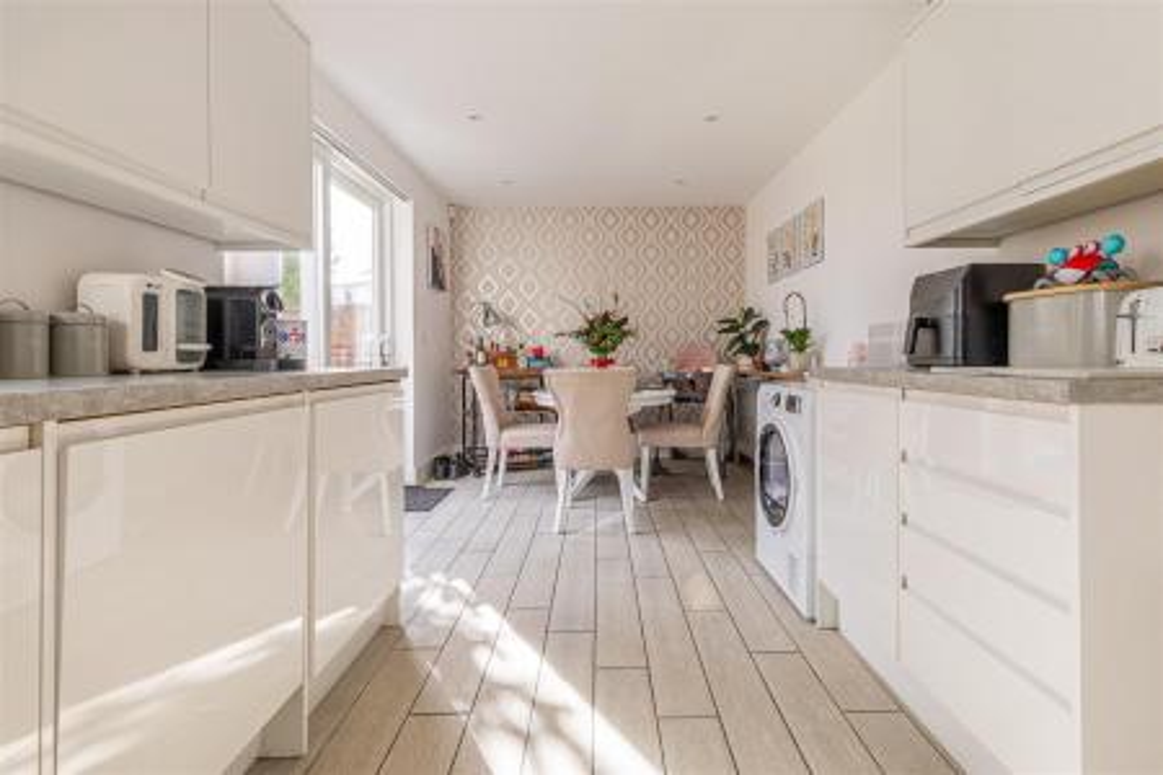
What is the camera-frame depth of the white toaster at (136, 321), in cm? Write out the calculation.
Edge pixels: (78, 308), (206, 308)
Real size parallel to the image plane ≈ 30.9 cm
Size in the image = 206 - 78 = 128 px
Focal length ≈ 660 px
Depth = focal length · real size / size in the image = 660 · 30.9 / 128 = 159.3 cm
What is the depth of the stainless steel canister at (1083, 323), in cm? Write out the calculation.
Edge pixels: (1005, 301), (1162, 292)
Real size parallel to the image plane ≈ 38.4 cm
Size in the image = √((1162 - 1005)² + (301 - 292)²) = 157 px
Depth = focal length · real size / size in the image = 660 · 38.4 / 157 = 161.4 cm
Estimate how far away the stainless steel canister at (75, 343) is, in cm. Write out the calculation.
Edge pixels: (79, 310), (79, 377)
Real size parallel to the image plane ≈ 14.6 cm
Size in the image = 377 - 310 = 67 px
Depth = focal length · real size / size in the image = 660 · 14.6 / 67 = 143.8 cm
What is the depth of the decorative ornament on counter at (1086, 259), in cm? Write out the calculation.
Edge pixels: (1033, 286), (1128, 274)
Real size parallel to the image plane ≈ 24.4 cm
Size in the image = √((1128 - 1033)² + (286 - 274)²) = 96 px
Depth = focal length · real size / size in the image = 660 · 24.4 / 96 = 167.7 cm
